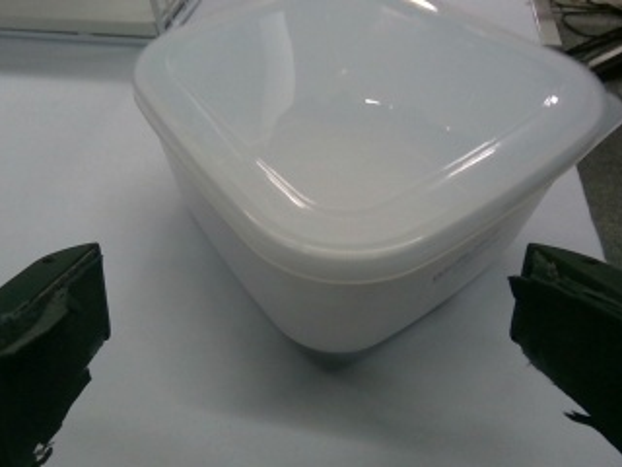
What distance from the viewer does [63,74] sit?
25.4 centimetres

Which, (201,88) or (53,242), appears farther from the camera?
(53,242)

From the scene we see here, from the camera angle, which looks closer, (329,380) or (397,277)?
(397,277)

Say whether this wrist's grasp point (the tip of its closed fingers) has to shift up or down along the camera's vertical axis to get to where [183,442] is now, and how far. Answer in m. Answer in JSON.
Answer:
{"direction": "down", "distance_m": 0.062}

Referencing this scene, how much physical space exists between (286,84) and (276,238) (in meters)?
0.064

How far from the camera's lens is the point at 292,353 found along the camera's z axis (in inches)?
6.03

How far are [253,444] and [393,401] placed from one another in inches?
1.90

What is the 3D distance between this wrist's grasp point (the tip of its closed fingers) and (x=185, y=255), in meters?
0.082

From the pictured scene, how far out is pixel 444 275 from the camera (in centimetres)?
14.7

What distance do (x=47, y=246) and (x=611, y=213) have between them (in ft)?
3.658

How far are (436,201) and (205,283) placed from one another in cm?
10.0

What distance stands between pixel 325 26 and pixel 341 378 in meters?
0.127

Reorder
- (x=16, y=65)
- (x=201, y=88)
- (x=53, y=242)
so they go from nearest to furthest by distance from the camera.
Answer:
(x=201, y=88) < (x=53, y=242) < (x=16, y=65)

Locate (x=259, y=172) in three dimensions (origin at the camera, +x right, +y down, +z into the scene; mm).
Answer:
(-14, -16, 112)

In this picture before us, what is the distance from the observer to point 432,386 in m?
0.148

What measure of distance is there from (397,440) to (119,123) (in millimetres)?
205

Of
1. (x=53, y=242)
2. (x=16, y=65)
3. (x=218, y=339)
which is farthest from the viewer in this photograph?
(x=16, y=65)

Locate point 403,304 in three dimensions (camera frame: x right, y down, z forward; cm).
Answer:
(3.0, 2.3, 14.1)

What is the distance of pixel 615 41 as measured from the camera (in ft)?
4.509

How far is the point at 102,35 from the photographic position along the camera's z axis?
0.271 metres

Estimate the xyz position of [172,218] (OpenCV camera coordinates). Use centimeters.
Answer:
(-6.3, -0.7, 18.7)

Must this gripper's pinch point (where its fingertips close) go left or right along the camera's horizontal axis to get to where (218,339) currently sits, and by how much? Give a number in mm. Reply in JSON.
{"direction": "left", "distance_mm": 33}

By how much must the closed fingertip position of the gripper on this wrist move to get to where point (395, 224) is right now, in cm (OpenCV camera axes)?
(2.2, -0.9, -1.0)

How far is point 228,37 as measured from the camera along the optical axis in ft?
0.494

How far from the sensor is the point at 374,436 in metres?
0.138

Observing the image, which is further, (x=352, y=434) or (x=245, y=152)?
(x=352, y=434)

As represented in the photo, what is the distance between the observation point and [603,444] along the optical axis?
140 mm
